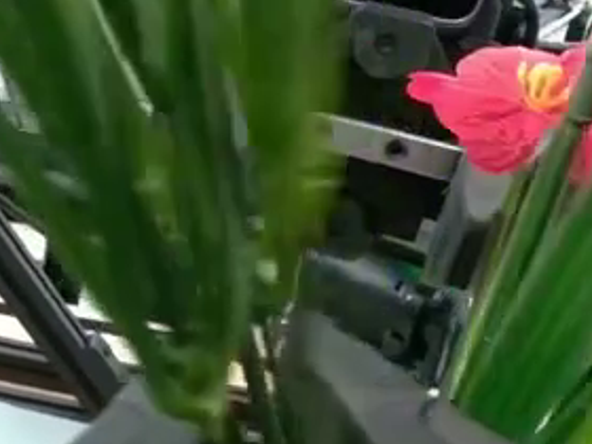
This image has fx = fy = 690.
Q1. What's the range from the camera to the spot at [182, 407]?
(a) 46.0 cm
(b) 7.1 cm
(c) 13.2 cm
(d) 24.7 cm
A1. (b) 7.1 cm

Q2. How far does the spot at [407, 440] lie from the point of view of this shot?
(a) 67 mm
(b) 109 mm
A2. (a) 67 mm

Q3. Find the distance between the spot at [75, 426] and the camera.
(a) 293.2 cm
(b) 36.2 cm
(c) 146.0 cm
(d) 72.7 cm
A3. (b) 36.2 cm

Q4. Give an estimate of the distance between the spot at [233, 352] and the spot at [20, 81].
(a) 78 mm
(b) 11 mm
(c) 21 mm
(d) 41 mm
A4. (d) 41 mm

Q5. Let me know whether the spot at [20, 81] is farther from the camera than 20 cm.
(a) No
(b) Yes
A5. (a) No

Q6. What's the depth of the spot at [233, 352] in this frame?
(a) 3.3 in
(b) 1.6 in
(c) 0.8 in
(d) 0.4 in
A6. (a) 3.3 in

